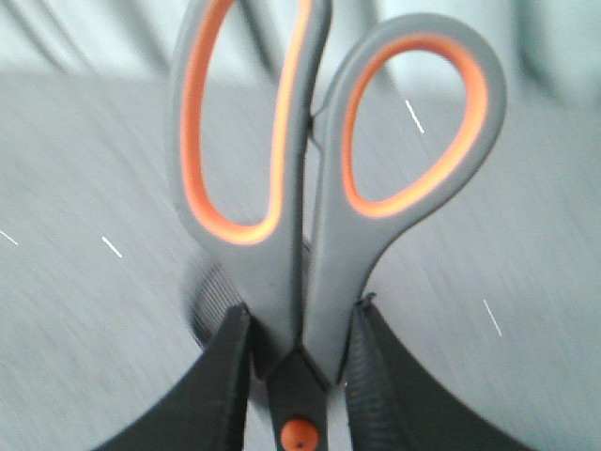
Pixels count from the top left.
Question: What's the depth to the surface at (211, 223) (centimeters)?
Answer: 10.1

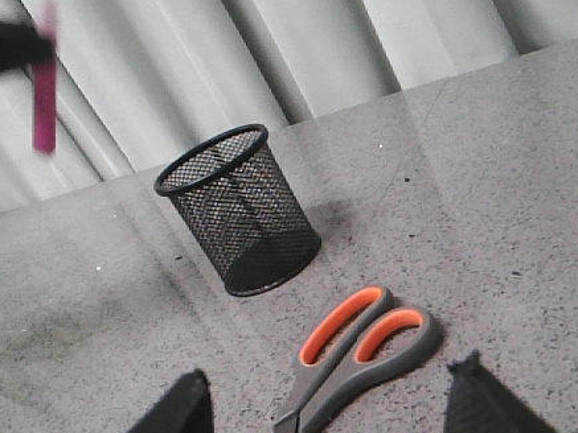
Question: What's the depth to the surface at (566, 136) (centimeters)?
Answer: 45.6

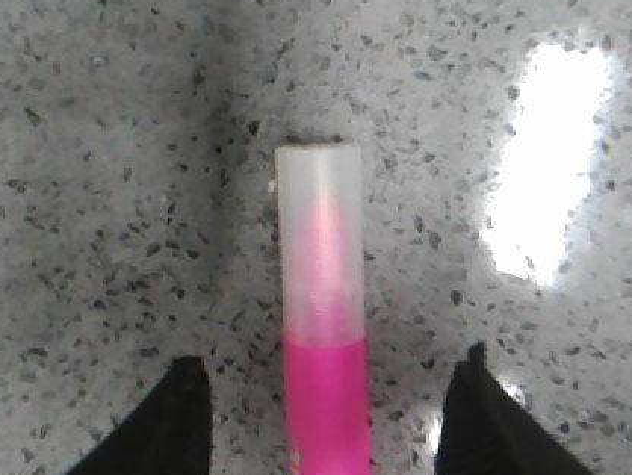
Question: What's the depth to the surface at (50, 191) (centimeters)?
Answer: 14.4

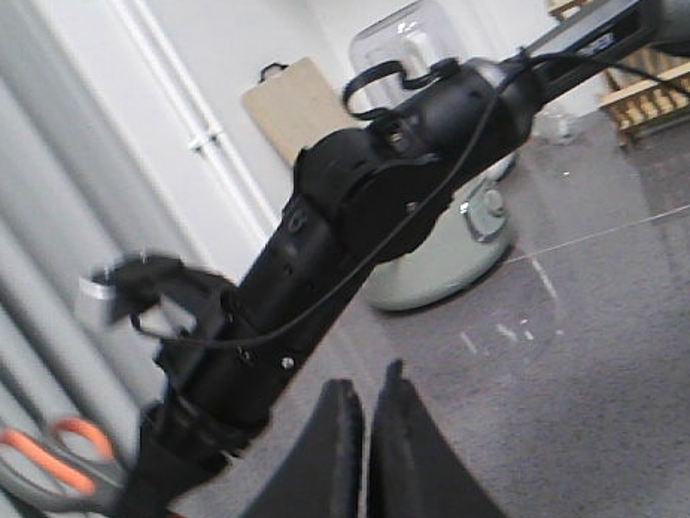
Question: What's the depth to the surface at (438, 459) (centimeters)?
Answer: 8.8

